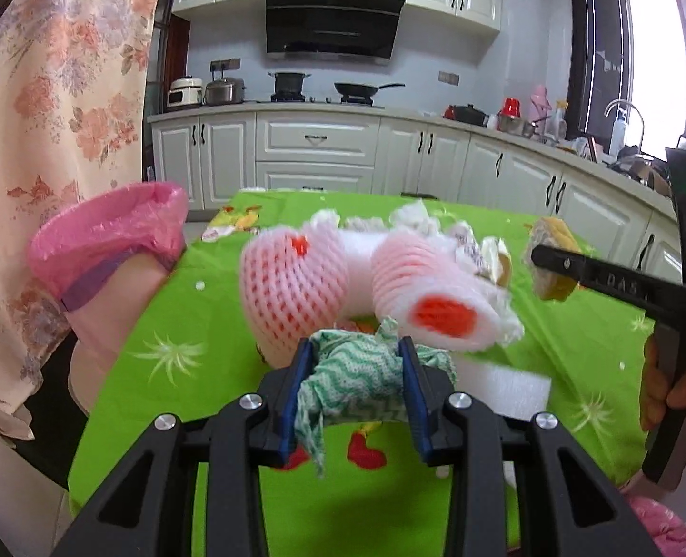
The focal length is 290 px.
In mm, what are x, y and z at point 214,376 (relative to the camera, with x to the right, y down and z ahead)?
(-101, 76, 206)

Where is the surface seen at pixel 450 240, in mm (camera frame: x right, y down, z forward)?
(113, -40, 293)

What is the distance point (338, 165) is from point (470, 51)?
1522 millimetres

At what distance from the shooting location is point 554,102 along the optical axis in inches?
52.28

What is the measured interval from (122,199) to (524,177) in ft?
4.641

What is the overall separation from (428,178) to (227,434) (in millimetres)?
1895

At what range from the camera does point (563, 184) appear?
0.832 metres

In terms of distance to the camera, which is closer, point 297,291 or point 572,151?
point 297,291

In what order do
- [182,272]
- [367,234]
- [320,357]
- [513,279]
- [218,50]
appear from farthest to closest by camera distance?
[218,50] > [513,279] > [182,272] > [367,234] > [320,357]

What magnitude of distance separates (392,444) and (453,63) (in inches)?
99.27

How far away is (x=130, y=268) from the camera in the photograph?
25.1 centimetres

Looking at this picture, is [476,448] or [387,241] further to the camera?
[387,241]

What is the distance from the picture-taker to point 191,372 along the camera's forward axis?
0.206 m

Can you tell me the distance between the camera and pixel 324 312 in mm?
187

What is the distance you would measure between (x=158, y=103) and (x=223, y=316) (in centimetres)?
238.1

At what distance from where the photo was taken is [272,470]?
5.95 inches

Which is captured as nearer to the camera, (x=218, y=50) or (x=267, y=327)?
(x=267, y=327)

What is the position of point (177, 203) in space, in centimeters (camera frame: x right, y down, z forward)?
(-20.1, -8.9, 30.6)

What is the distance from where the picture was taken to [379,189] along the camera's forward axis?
1.782 m

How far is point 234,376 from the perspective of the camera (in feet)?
0.685

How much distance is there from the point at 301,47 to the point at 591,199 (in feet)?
6.599

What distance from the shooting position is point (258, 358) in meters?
0.226

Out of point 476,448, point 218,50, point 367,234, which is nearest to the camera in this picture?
point 476,448
